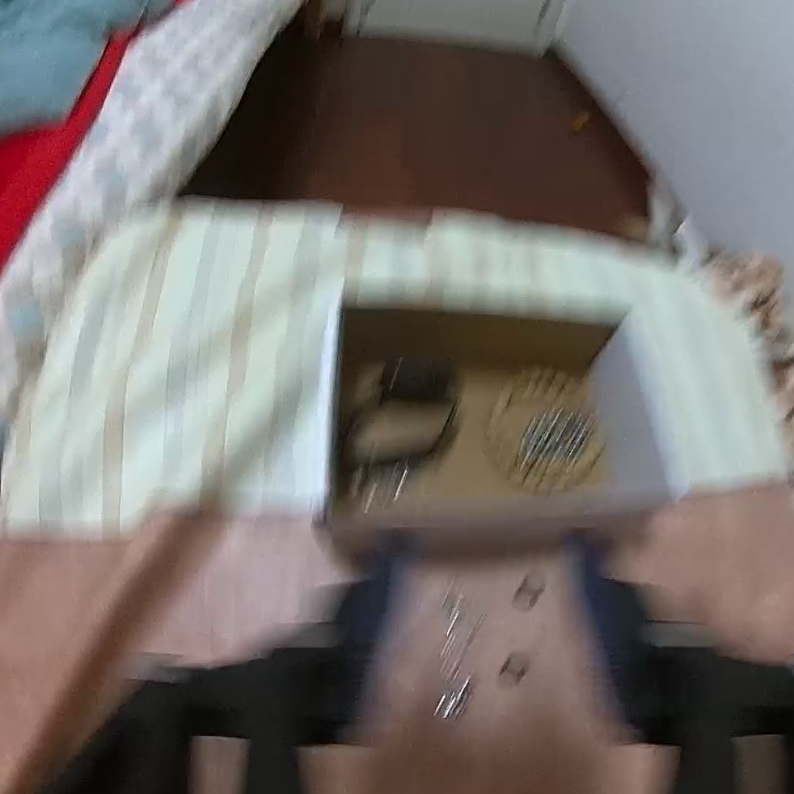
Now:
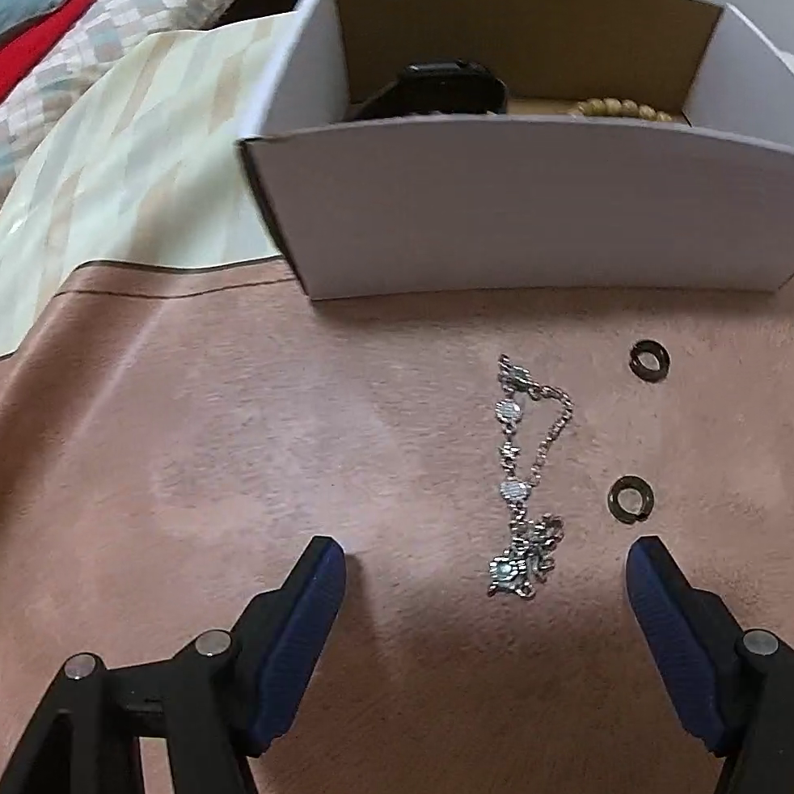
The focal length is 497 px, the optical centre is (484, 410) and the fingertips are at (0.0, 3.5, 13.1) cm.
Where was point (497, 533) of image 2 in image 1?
[438, 690]
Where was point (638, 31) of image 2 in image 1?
[561, 329]
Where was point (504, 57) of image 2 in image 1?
[462, 334]
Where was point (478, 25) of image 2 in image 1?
[446, 326]
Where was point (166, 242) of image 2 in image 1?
[224, 485]
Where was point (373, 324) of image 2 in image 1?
[367, 561]
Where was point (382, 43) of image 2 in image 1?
[373, 333]
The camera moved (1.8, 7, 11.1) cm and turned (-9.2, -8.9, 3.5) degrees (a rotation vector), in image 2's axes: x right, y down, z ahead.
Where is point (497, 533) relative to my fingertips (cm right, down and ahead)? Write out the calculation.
Match in image 1: (438, 690)
Lens distortion: too large to triangulate
Depth by eye ≈ 13.2 cm
Right of the camera = (x - centre x) · depth / focal length = (497 - 484) · 13.2 / 497 = 0.3 cm
Down from the camera = (y - centre y) · depth / focal length = (533 - 410) · 13.2 / 497 = 3.3 cm
From the fingertips = (right, down, depth) - fingertips = (0.3, 3.3, 13.2) - (0.0, 3.5, 13.1) = (0.3, -0.2, 0.1) cm
Would the fingertips close on that exact spot? yes
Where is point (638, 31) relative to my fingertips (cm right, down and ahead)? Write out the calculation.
Match in image 1: (561, 329)
Lens distortion: too large to triangulate
Depth by eye ≈ 16.5 cm
Right of the camera ≈ 6.8 cm
Down from the camera ≈ -16.8 cm
From the fingertips = (right, down, depth) - fingertips = (6.8, -16.8, 16.5) - (0.0, 3.5, 13.1) = (6.8, -20.3, 3.4) cm
Would the fingertips close on that exact spot? no
